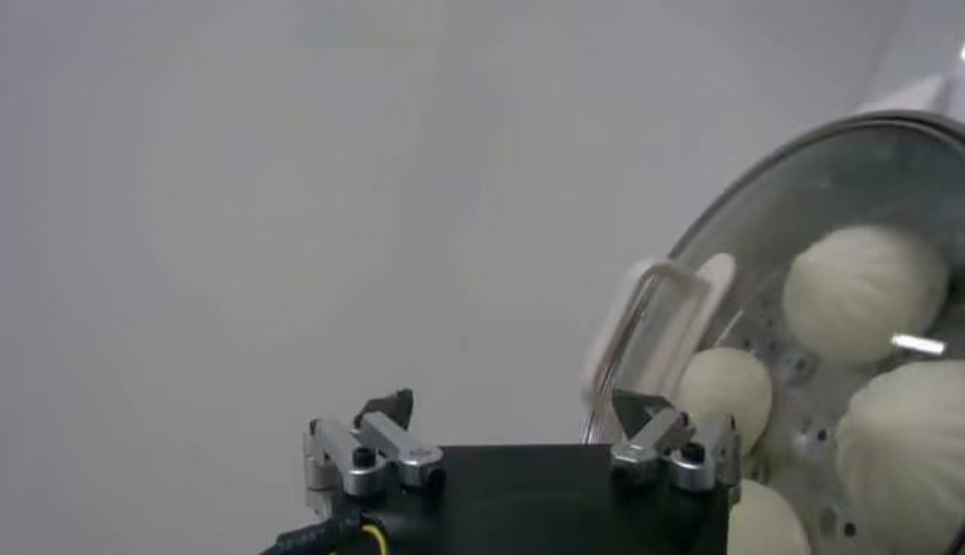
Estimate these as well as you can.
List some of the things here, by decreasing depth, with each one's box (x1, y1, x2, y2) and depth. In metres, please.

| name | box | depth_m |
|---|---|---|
| white steamed bun | [674, 348, 772, 454] | 0.316 |
| white steamed bun | [783, 225, 948, 363] | 0.255 |

